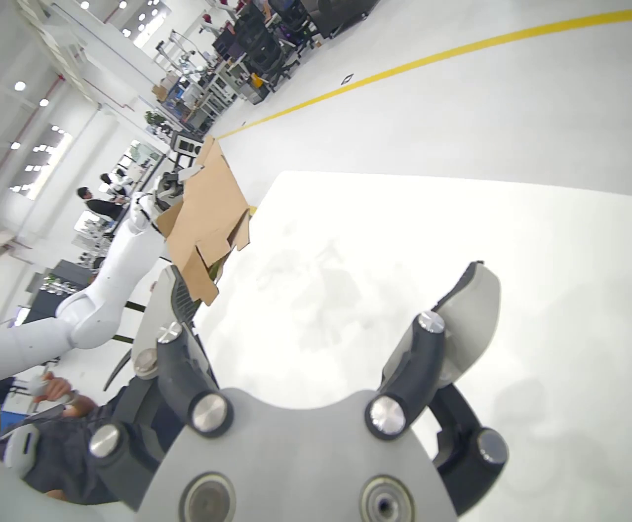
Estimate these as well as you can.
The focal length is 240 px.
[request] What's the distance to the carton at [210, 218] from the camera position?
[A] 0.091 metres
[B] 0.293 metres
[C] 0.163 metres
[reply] [B] 0.293 metres
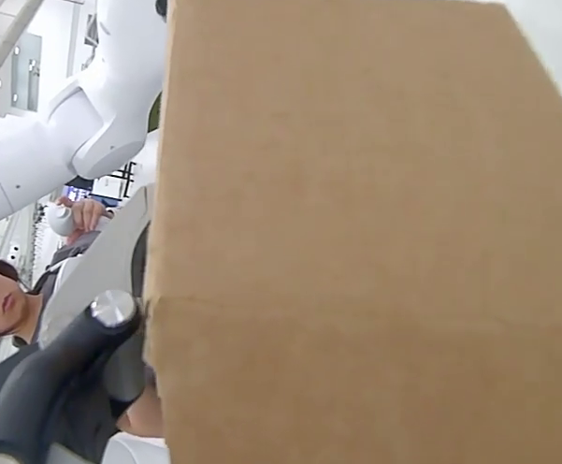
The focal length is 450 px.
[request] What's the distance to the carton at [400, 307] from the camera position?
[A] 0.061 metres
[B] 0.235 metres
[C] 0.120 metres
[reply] [A] 0.061 metres
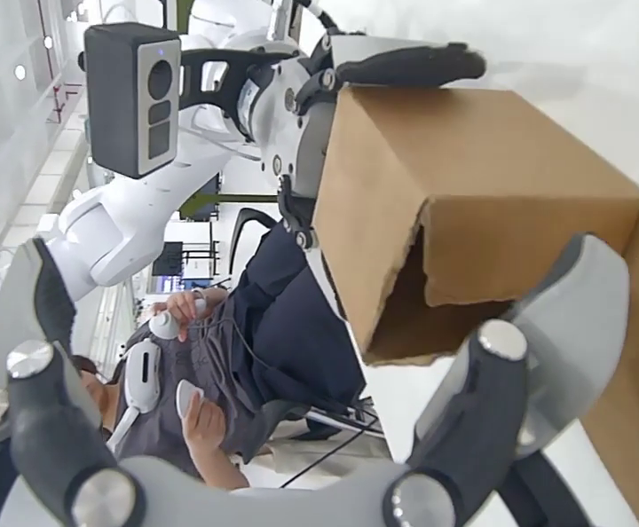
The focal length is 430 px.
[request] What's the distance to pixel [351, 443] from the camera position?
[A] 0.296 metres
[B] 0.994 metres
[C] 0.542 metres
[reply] [B] 0.994 metres
